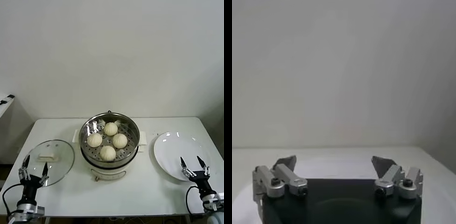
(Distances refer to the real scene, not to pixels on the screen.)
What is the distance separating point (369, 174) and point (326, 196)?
0.290 meters

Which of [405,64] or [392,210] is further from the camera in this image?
[405,64]

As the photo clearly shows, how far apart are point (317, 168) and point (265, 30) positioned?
16.69 inches

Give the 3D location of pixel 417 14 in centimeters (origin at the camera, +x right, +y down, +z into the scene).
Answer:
(20.3, -27.3, 57.7)

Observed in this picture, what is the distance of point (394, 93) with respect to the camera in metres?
0.612

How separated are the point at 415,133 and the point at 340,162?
0.307 metres

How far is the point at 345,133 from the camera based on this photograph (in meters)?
0.626

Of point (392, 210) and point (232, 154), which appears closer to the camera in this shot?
point (392, 210)

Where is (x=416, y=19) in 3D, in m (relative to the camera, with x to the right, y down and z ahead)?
(0.202, -0.259, 0.579)

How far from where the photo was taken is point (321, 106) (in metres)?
0.607

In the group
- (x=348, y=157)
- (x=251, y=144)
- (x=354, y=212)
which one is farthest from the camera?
(x=251, y=144)

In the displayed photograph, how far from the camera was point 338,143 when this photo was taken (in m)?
0.630

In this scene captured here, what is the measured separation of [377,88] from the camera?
607 millimetres

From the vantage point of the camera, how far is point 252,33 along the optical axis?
0.562 metres

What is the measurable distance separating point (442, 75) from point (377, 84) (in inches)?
7.60

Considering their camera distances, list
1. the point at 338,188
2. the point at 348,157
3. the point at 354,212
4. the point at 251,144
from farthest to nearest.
the point at 251,144 > the point at 348,157 > the point at 338,188 > the point at 354,212

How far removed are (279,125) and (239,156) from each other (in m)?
0.144

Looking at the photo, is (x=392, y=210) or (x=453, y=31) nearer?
(x=392, y=210)

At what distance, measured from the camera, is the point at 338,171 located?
41.9cm

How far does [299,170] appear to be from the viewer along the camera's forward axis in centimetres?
40.0

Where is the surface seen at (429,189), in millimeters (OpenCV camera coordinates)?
(138, 128, 340)

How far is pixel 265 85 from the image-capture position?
587 mm

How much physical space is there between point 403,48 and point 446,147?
33.3 centimetres
